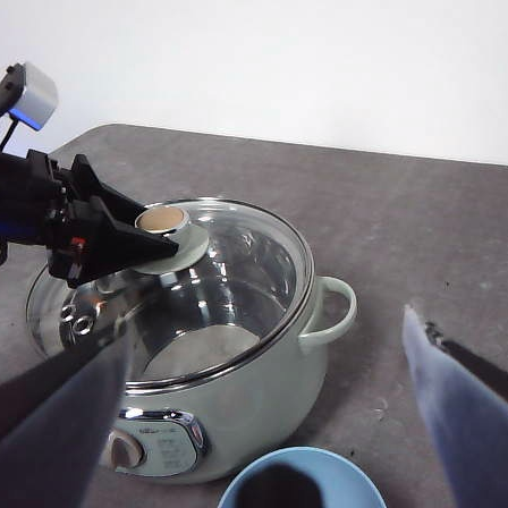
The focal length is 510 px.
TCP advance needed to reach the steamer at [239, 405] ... 18cm
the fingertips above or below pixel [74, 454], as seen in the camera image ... above
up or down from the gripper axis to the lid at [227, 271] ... down
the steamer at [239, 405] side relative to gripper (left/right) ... left
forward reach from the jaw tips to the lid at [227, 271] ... 34cm
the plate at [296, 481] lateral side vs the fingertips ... right
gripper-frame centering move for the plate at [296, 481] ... right by 2cm; down by 24cm
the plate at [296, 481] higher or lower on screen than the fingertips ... lower
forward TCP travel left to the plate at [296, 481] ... 18cm
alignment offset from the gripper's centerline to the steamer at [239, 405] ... left by 2cm; down by 17cm
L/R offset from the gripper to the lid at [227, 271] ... left by 4cm
